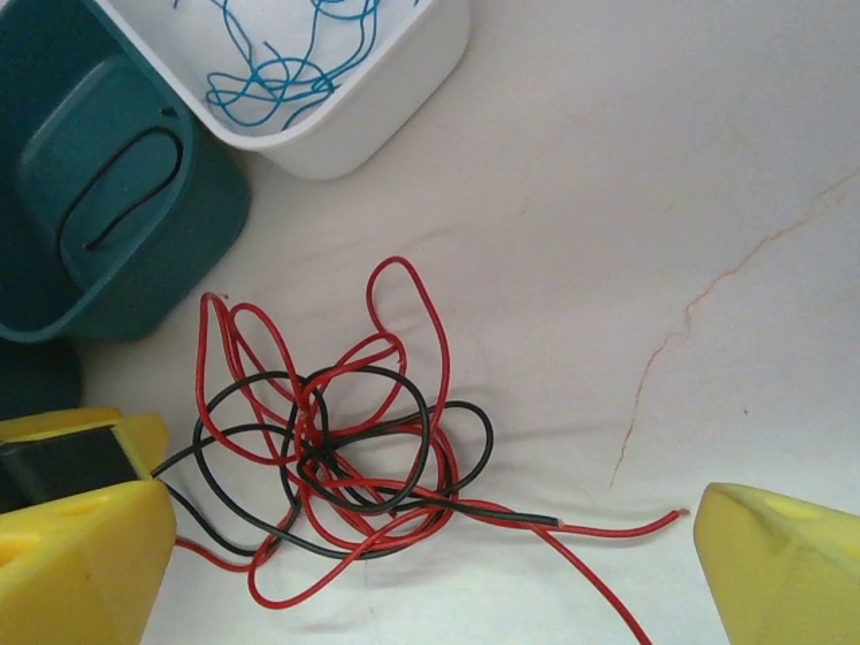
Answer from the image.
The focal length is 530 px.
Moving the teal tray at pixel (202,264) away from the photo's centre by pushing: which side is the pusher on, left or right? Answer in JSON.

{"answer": "right"}

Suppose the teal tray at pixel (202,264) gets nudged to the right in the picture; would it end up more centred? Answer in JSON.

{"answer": "yes"}

